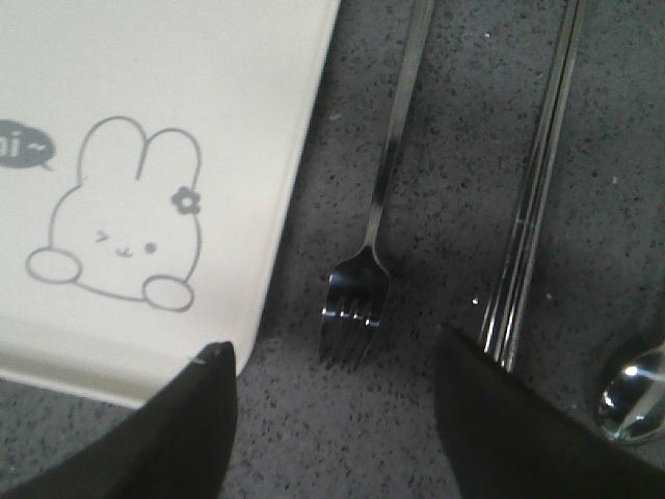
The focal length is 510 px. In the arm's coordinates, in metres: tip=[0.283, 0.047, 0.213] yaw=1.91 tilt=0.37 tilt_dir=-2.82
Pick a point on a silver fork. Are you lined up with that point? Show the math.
Silver fork: at (378, 207)
Spot straight below the gripper: (339, 316)
Error right in the image ≈ 0.018 m
Error up in the image ≈ 0.046 m
Image right, in the arm's axes = (cos(yaw), sin(yaw)) = (cos(1.91), sin(1.91)) = (-0.333, 0.943)
Image up, in the arm's axes = (-sin(yaw), cos(yaw)) = (-0.943, -0.333)
Move = error right × image right + error up × image up = 0.018 × (-0.333, 0.943) + 0.046 × (-0.943, -0.333) = (-0.049, 0.002) m
New position = tip + move = (0.283, 0.047) + (-0.049, 0.002) = (0.234, 0.049) m
Distance to move = √((-0.049)² + 0.002²) = 0.049 m
Lined up (within 0.02 m)? 0.049 ≥ 0.02, so no
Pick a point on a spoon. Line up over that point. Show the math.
Spoon: at (634, 393)
Spot straight below the gripper: (339, 316)
Error right in the image ≈ 0.125 m
Error up in the image ≈ -0.036 m
Image right, in the arm's axes = (cos(yaw), sin(yaw)) = (cos(1.91), sin(1.91)) = (-0.333, 0.943)
Image up, in the arm's axes = (-sin(yaw), cos(yaw)) = (-0.943, -0.333)
Move = error right × image right + error up × image up = 0.125 × (-0.333, 0.943) + (-0.036) × (-0.943, -0.333) = (-0.008, 0.130) m
New position = tip + move = (0.283, 0.047) + (-0.008, 0.130) = (0.275, 0.177) m
Distance to move = √((-0.008)² + 0.130²) = 0.130 m
Lined up before the move (within 0.02 m)? 0.130 ≥ 0.02, so no
